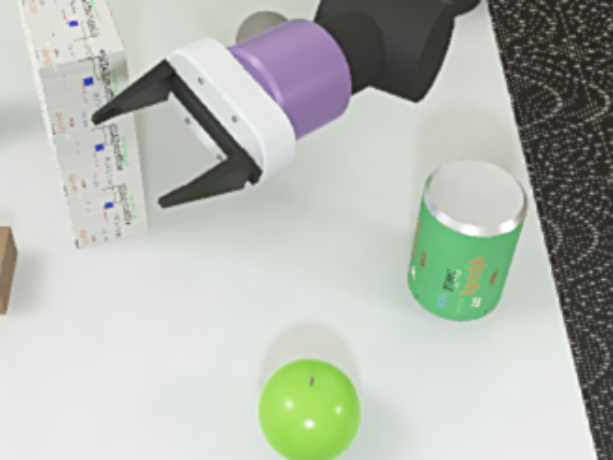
Input: Which is closer: point (137, 118), the can located at (466, 240)?
Output: the can located at (466, 240)
Input: Tell me how far into the scene point (432, 163) sits, measured from the camera.
Output: 85.2 centimeters
Input: Which one is deeper in the image, point (135, 201) or point (320, 14)?
Output: point (135, 201)
Input: How far into the scene is point (503, 236), counting from the camera?
Output: 66.3 centimeters
Input: Point (326, 408) — depth?
Output: 61.4 centimeters
Input: Looking at this photo, what's the depth of point (569, 258)?
Output: 173.6 centimeters
